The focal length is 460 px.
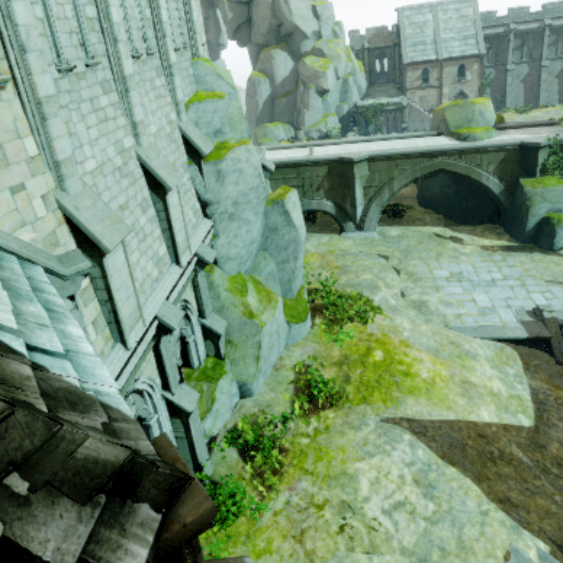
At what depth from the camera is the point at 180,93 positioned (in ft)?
44.5

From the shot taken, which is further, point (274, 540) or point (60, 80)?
point (274, 540)

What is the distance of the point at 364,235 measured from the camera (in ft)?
91.1

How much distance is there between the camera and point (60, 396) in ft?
11.2

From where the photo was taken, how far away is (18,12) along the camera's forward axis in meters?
6.62

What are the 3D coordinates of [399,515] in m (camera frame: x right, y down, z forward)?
(2.94, 5.81, 13.01)

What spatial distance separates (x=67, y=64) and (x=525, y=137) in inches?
981

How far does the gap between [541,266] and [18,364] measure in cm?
2435

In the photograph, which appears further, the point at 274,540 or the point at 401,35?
the point at 401,35

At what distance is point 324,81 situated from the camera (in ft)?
164

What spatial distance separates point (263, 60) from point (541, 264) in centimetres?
4273

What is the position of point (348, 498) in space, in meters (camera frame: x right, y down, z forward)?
(1.72, 5.60, 13.41)

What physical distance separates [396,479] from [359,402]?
258 cm

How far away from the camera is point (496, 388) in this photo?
17.1m

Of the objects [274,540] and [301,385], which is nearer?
[274,540]

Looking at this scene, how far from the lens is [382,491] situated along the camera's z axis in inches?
529

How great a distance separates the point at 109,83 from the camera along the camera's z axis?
9.84 metres

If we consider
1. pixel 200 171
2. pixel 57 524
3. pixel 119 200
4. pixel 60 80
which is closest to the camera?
pixel 57 524

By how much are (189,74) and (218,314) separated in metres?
8.19

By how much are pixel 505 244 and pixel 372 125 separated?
106ft

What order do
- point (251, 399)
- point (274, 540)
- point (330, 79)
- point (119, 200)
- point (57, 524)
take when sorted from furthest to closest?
point (330, 79)
point (251, 399)
point (274, 540)
point (119, 200)
point (57, 524)

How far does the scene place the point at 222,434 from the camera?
595 inches

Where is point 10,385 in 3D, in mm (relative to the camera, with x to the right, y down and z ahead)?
(-1826, 678, 3140)
